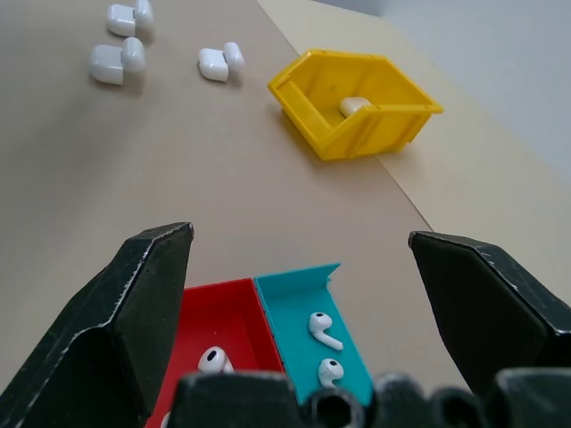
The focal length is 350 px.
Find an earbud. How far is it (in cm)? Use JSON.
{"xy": [319, 321], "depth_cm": 24.0}
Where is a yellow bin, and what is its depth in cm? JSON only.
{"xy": [332, 76], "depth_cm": 43.5}
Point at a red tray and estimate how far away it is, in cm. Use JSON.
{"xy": [223, 316], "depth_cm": 22.1}
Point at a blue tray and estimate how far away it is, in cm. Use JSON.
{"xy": [292, 294], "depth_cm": 25.7}
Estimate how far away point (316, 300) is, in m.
0.260
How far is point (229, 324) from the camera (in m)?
0.220
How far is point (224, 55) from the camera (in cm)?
42.3
